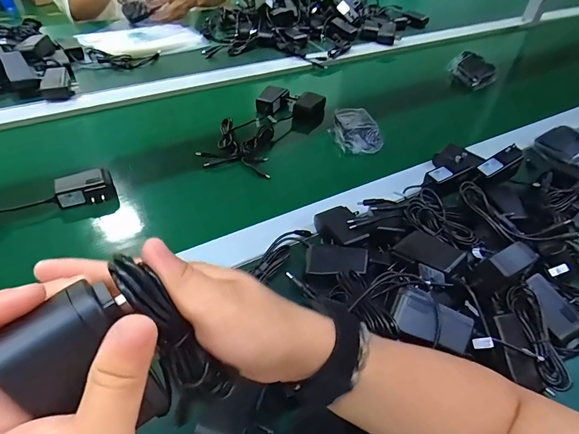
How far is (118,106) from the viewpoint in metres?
0.766

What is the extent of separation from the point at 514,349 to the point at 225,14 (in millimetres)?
1017

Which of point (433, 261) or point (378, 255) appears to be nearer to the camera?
point (433, 261)

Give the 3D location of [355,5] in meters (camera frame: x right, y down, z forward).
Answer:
(0.181, -0.585, 1.054)

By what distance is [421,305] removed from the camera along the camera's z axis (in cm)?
35.1

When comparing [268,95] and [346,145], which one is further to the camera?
[268,95]

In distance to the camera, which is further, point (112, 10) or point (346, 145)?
point (112, 10)

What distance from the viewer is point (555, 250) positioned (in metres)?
0.435

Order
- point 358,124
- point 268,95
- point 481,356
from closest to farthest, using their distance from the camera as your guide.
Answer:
point 481,356 → point 358,124 → point 268,95

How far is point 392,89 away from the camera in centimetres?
110.8

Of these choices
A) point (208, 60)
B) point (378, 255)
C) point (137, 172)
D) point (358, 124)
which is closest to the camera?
point (378, 255)

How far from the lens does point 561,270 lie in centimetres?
42.3

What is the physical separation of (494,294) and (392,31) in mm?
826

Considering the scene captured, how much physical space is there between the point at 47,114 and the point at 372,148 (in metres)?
0.594

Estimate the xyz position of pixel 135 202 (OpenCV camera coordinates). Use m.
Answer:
(-0.332, -0.032, 0.820)

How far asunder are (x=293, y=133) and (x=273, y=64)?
263mm

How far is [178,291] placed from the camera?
0.578ft

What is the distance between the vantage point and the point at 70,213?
0.525 metres

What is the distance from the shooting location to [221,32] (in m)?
1.022

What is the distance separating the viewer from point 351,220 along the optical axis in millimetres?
465

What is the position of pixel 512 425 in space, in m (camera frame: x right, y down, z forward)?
(0.155, 0.144, 0.265)

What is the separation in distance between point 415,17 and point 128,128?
0.886 meters

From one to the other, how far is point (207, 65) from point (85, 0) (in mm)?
383
